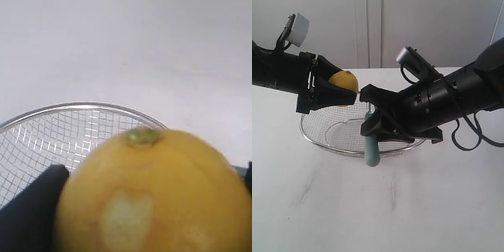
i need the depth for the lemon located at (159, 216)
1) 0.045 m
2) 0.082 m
2) 0.082 m
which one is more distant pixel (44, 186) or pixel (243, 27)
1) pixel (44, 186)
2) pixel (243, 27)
2) pixel (243, 27)
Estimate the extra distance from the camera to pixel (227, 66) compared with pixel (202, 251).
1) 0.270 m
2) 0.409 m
2) 0.409 m
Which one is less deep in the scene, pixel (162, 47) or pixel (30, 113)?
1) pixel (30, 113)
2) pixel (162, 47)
1) pixel (30, 113)
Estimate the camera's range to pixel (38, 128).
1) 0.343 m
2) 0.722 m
1) 0.343 m
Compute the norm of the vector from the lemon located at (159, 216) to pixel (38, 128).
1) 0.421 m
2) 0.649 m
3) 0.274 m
3) 0.274 m
